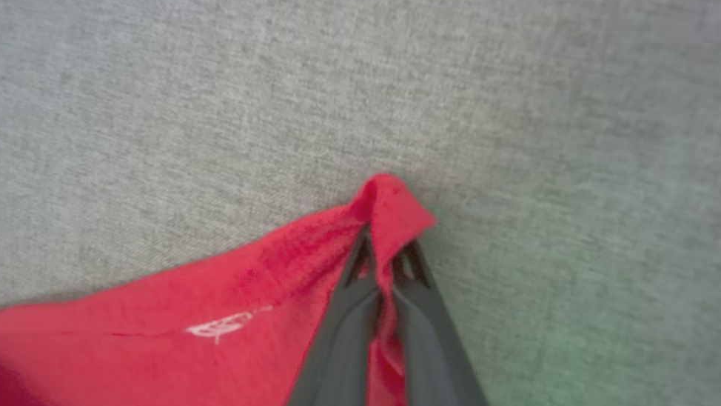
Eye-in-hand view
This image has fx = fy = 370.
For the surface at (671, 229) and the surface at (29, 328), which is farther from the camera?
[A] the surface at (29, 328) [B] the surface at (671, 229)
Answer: A
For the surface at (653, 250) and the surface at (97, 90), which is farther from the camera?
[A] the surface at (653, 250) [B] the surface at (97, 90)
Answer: B
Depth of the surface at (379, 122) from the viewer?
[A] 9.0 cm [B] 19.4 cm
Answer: A
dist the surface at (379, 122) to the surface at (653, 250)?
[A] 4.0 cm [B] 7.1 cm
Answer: B
